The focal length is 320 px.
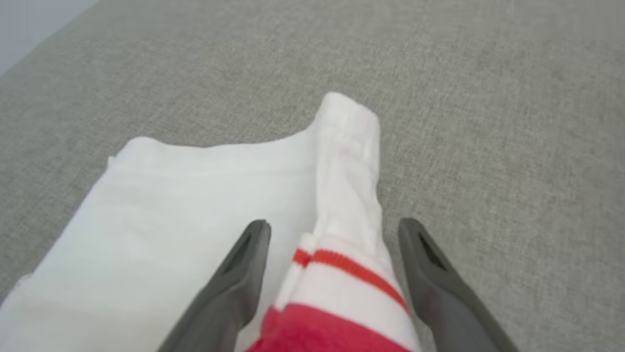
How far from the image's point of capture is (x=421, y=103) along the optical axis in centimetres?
15.2

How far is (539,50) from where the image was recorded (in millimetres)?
172

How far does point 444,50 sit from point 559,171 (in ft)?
0.286

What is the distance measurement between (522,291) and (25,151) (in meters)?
0.240

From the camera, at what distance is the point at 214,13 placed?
21.9cm

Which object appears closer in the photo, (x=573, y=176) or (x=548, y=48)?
(x=573, y=176)

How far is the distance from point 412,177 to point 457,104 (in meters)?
0.050

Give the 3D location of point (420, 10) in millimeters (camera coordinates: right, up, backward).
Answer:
(68, 104, -198)

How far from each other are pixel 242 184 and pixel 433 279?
83mm

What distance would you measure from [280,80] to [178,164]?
6.8 cm

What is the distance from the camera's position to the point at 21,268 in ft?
0.427

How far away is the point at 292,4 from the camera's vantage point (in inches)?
8.46

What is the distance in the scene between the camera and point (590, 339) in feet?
0.314

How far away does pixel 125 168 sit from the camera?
0.472 ft

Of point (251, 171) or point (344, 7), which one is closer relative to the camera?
point (251, 171)

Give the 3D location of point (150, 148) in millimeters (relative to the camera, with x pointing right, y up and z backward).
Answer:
(-74, 13, -151)

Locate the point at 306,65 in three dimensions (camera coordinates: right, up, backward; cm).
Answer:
(-0.3, 6.0, -17.5)

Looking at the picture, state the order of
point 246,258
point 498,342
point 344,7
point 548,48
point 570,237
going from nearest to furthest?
point 498,342, point 246,258, point 570,237, point 548,48, point 344,7

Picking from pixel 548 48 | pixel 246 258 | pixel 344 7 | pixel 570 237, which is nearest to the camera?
pixel 246 258

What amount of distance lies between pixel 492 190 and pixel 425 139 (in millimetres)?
34

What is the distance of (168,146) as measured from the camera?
0.151 meters

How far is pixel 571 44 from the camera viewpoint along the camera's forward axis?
0.573ft
